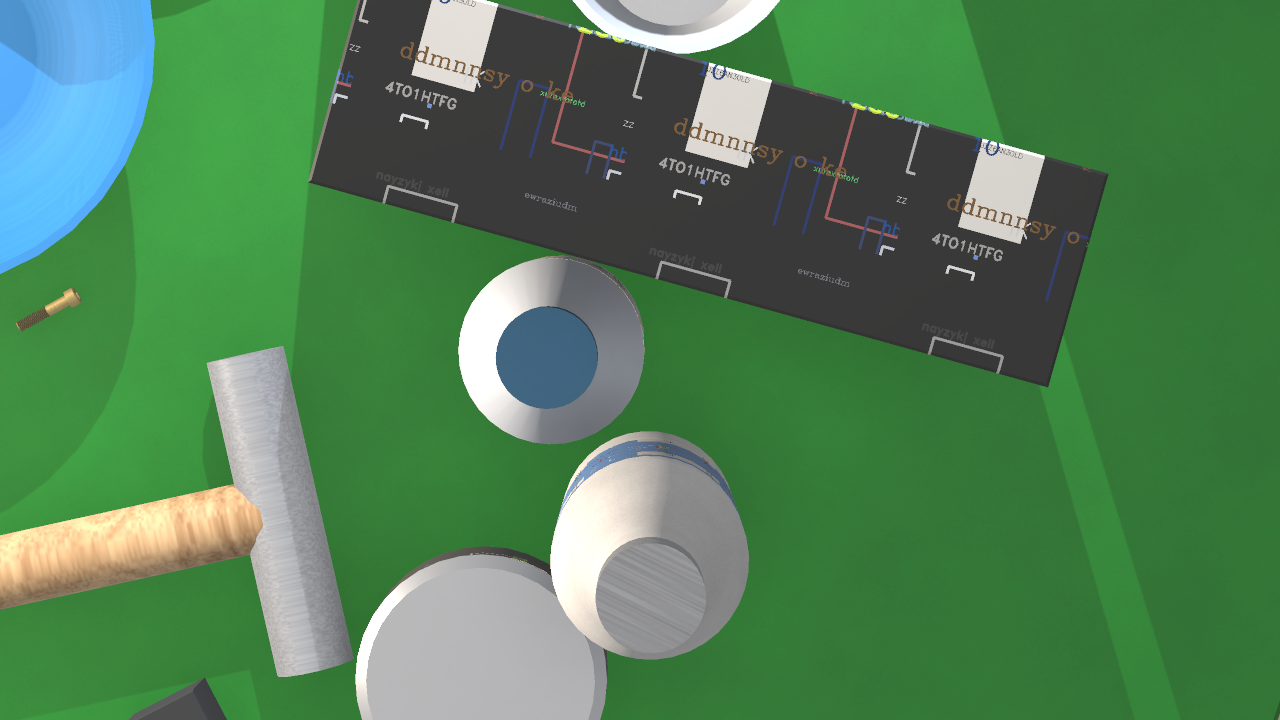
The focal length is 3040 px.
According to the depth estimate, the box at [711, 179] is 76.7 centimeters from the camera.
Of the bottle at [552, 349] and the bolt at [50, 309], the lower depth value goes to the bottle.
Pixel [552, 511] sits 105.4 centimeters from the camera.
